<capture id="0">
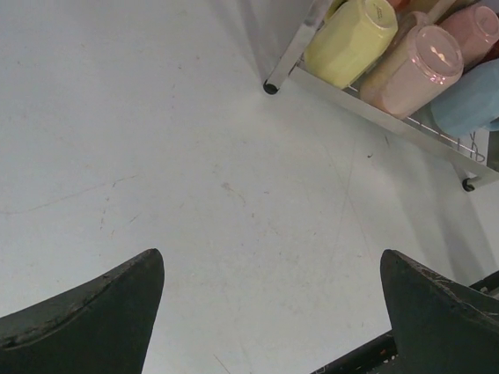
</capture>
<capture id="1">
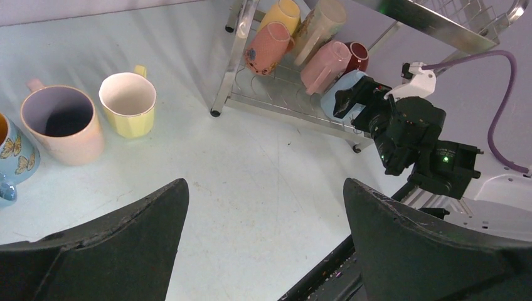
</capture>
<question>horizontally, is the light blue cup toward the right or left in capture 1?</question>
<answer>left</answer>
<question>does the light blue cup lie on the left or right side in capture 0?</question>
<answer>right</answer>
